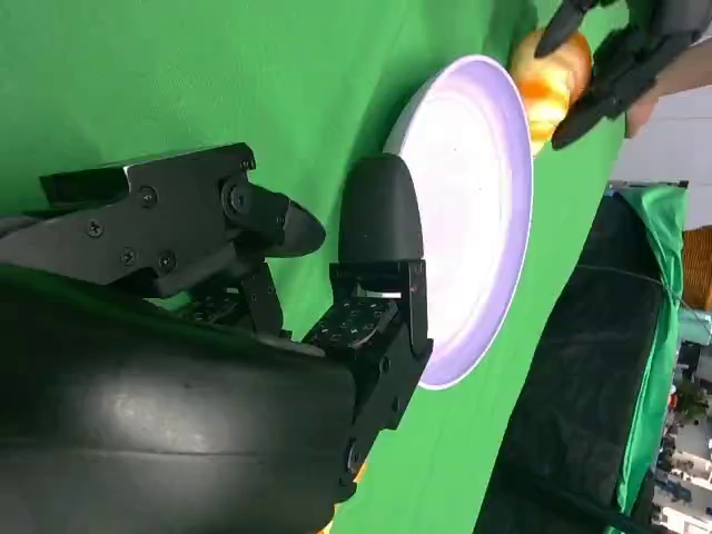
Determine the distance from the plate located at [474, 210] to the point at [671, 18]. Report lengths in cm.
Around 17 cm.

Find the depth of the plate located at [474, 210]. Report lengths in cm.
Around 32 cm.

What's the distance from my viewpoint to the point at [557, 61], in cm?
Around 31 cm.

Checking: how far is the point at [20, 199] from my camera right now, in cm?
Around 13 cm.

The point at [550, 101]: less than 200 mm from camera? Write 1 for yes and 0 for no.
0

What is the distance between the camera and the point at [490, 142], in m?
Around 0.31 m.

